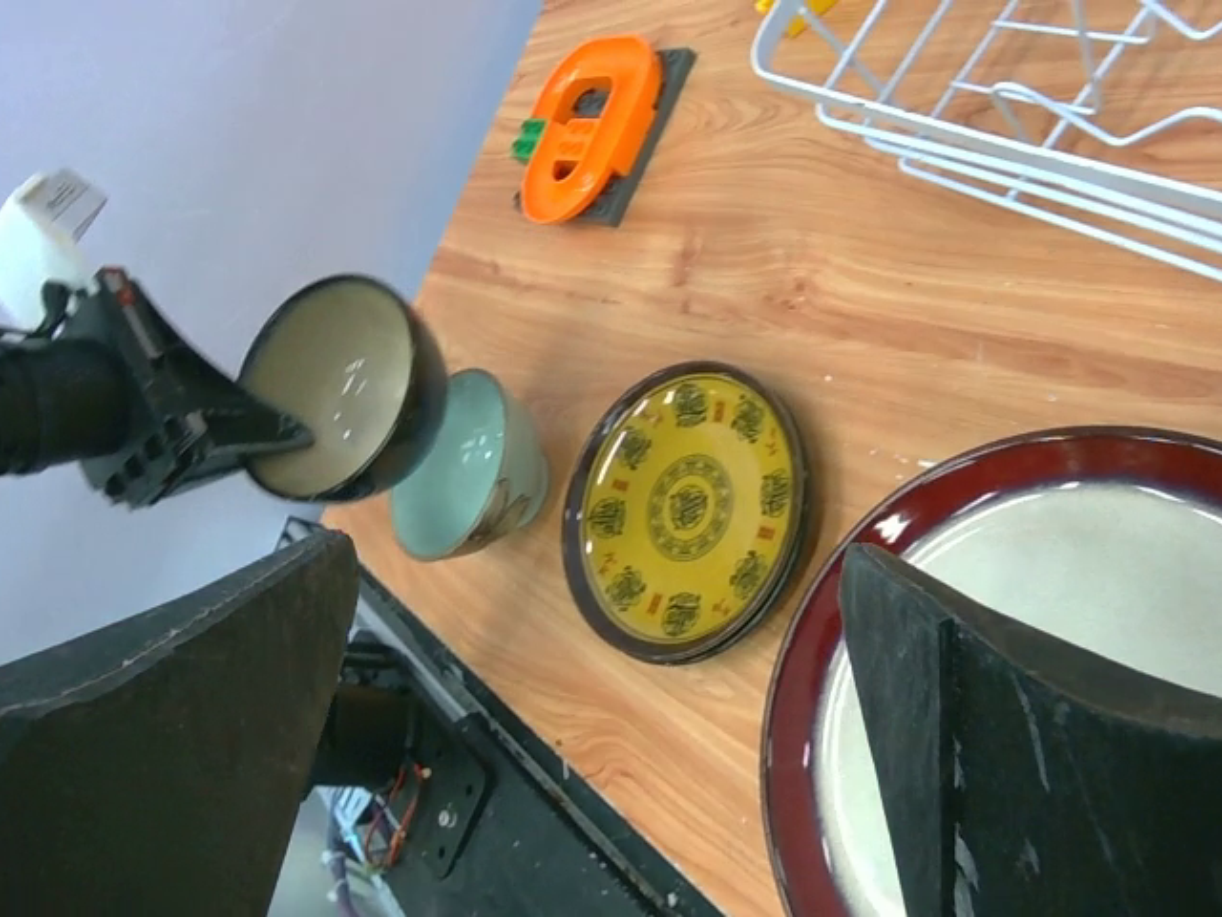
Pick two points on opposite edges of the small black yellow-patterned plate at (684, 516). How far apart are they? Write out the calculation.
Actual span ≈ 15.2 cm
Edge pixels: (685, 363), (685, 661)
Span in pixels = 661 − 363 = 298 px
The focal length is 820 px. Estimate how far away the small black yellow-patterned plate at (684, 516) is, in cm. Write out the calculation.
Distance = focal length × actual span ÷ span in pixels = 820 × 15.2 ÷ 298 = 41.8 cm
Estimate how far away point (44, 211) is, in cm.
37.6
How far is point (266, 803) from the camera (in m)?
0.114
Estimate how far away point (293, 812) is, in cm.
12.2
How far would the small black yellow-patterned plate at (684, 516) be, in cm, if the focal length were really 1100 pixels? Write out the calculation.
Distance = focal length × actual span ÷ span in pixels = 1100 × 15.2 ÷ 298 = 56.1 cm
